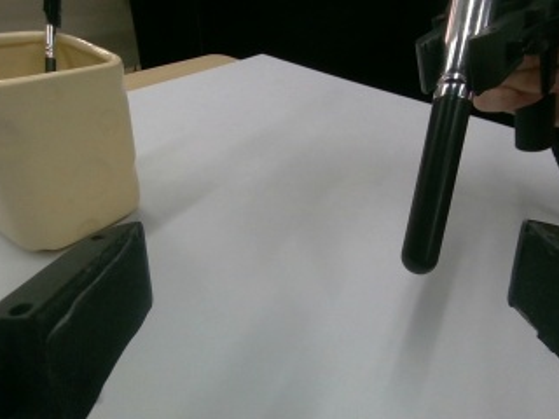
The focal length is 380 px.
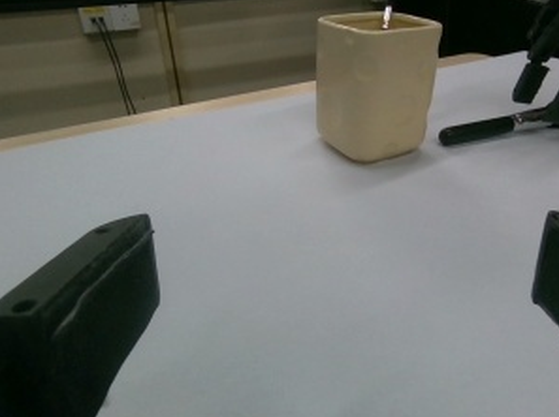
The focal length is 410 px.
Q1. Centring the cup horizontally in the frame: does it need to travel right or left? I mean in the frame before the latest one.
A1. right

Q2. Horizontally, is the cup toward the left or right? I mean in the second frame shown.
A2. right

